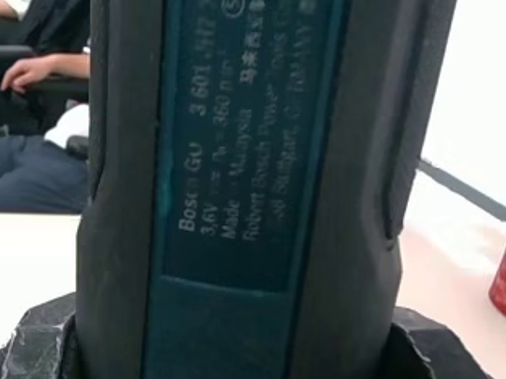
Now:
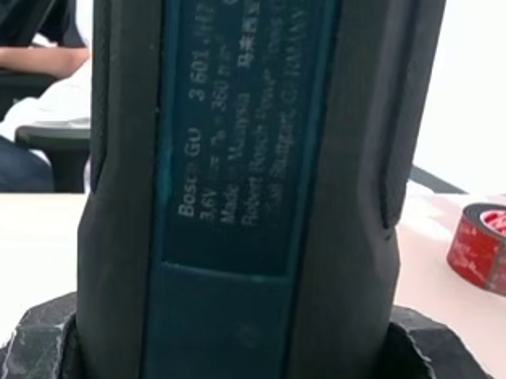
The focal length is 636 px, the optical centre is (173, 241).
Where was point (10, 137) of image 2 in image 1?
[61, 145]
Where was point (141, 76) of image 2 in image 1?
on the gripper
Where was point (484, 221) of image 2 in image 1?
out of view
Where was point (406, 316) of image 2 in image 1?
on the gripper
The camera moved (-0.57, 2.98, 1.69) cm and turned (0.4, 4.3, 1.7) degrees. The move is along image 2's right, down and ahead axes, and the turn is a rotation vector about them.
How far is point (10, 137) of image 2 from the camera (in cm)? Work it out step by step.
In image 1: (61, 145)
Lens distortion: small
With the camera's turn undone = (61, 145) rotated by (-0.4, -4.3, -1.7) degrees = (8, 152)
Disparity in y = 152 - 137 = 15 px
Pixels from centre = 152 - 241 = -89 px
Depth = (focal length · move down - pixels from centre · move ahead) / disparity = (636 · 2.98 - (-89) · 1.69) / 15 = (1895.28 - (-150.41)) / 15 = 2045.69 / 15 = 136.4 cm
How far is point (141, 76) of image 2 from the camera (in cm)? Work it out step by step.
In image 1: it moves with the camera, so can't triangulate
Depth by eye ≈ 5.9 cm
